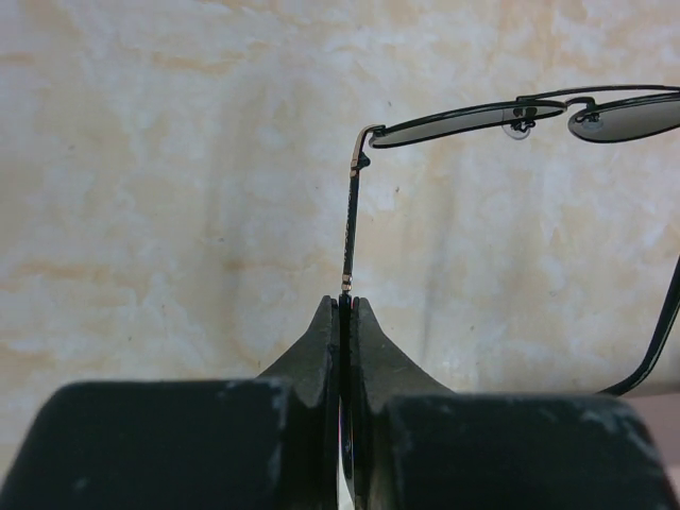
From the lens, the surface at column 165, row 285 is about 9.6 inches away.
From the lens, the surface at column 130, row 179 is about 9.8 inches away.
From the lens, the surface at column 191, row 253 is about 9.8 inches away.
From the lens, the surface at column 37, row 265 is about 9.2 inches away.
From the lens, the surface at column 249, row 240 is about 10.0 inches away.
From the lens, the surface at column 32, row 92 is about 9.7 inches away.
